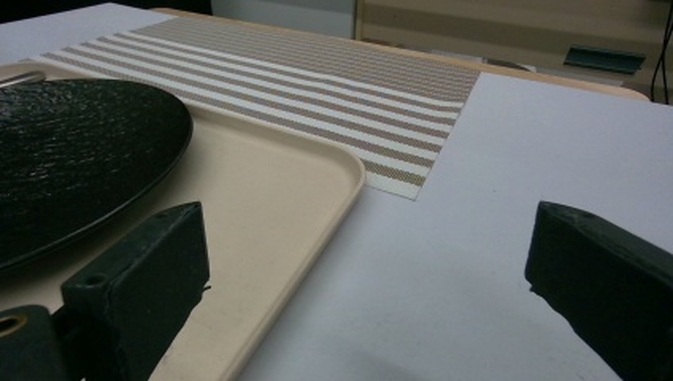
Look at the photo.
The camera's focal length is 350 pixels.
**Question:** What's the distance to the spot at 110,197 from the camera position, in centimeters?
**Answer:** approximately 17.8 centimeters

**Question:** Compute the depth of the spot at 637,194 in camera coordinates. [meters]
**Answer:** approximately 0.228 meters

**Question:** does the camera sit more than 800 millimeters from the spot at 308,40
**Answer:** no

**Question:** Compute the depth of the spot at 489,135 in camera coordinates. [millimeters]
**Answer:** approximately 279 millimeters

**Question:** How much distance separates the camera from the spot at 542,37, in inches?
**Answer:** approximately 47.1 inches

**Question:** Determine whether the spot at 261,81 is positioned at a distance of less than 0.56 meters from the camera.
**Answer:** yes

